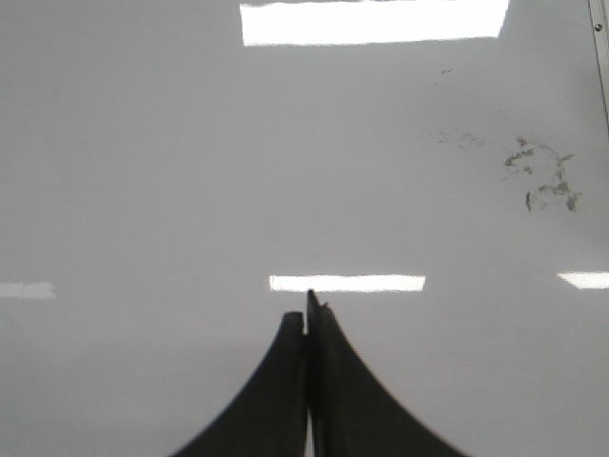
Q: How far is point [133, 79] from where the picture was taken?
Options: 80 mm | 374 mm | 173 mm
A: 374 mm
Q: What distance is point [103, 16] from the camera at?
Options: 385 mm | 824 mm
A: 385 mm
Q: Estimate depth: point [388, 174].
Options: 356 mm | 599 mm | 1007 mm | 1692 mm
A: 356 mm
